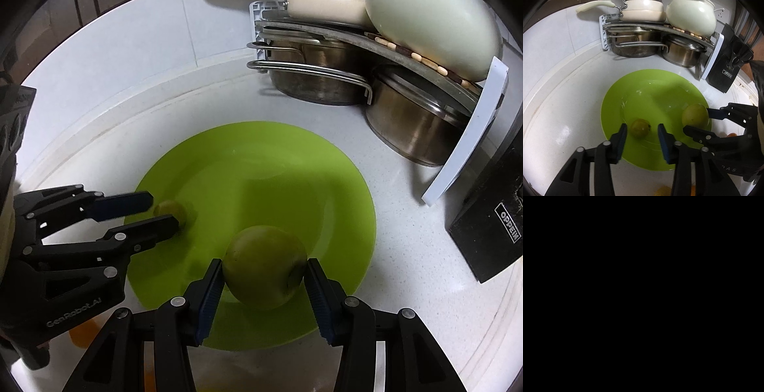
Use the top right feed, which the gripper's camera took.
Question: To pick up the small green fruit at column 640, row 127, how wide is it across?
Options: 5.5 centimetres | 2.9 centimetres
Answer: 2.9 centimetres

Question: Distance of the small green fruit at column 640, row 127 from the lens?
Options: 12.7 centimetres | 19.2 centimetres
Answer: 12.7 centimetres

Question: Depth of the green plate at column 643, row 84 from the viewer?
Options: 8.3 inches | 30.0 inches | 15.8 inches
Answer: 8.3 inches

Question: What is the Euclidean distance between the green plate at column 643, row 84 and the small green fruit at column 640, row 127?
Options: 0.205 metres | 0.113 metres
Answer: 0.113 metres

